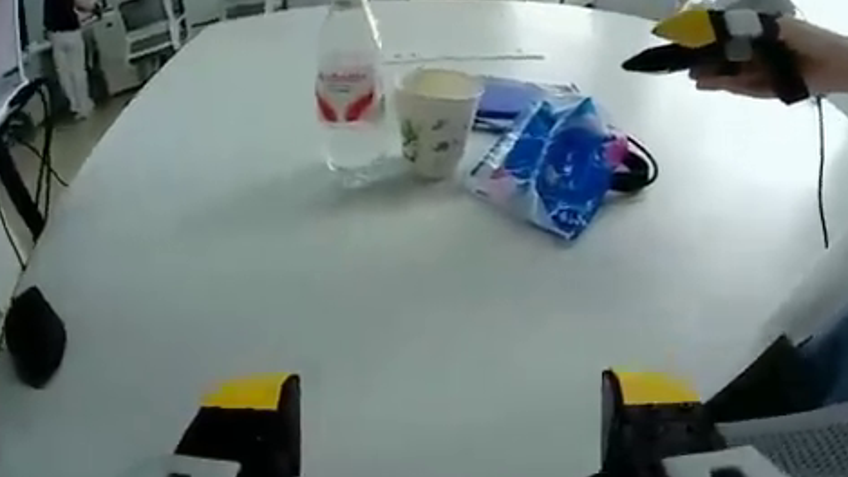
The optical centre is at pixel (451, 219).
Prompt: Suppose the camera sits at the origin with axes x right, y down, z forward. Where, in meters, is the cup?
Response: [-0.011, -0.082, 0.278]

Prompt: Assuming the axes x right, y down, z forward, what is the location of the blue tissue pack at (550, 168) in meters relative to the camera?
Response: [0.084, -0.034, 0.313]

